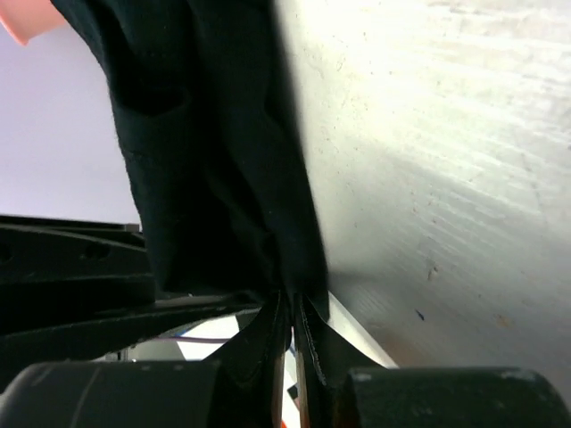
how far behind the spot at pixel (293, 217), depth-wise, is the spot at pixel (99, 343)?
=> About 33 millimetres
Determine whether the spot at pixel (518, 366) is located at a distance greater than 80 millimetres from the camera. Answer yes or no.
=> No
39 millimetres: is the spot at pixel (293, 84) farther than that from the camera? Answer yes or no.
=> Yes
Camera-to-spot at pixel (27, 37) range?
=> About 308 millimetres
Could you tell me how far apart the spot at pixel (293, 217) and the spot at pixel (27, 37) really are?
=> About 344 millimetres
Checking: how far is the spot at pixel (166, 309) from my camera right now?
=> About 163 millimetres
